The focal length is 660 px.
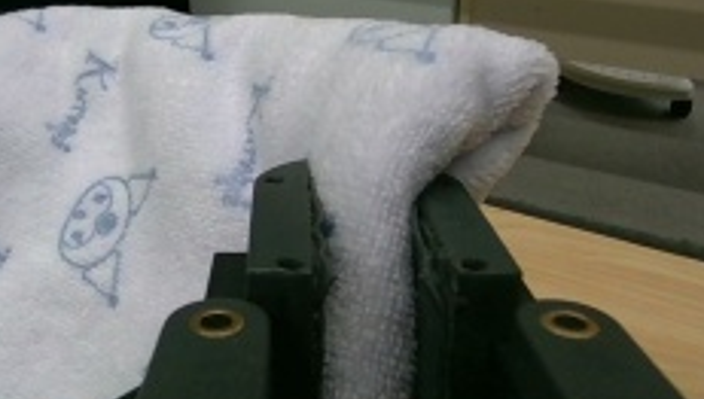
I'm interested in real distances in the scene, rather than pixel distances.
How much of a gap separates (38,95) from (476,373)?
110mm

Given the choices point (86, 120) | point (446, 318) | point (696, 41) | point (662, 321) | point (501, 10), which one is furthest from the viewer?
point (501, 10)

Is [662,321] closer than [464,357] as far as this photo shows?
No

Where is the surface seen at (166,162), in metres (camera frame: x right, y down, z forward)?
(-0.034, -0.007, 0.120)

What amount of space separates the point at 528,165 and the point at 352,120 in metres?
1.553

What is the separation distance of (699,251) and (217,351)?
1451 mm

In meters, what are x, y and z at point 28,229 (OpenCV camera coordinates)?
(-0.060, 0.006, 0.118)

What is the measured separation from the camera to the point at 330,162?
0.318 feet

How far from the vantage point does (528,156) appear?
5.339ft

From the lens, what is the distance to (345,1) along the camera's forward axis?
1452 mm

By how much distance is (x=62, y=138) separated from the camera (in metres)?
0.132

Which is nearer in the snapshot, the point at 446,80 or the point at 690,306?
the point at 446,80

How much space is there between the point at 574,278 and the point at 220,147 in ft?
1.239

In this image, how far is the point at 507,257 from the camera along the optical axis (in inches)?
3.08

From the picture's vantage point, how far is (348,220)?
9.2 cm

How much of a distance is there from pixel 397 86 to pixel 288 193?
22 mm

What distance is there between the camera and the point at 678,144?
5.456 ft

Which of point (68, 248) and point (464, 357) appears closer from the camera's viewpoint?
point (464, 357)

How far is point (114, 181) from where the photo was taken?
0.400ft

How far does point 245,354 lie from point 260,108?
64mm

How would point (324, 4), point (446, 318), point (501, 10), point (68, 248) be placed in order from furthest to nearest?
point (324, 4), point (501, 10), point (68, 248), point (446, 318)

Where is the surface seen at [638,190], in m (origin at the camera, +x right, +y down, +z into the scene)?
(0.623, -0.022, 1.508)

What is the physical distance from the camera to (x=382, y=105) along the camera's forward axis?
0.096 m
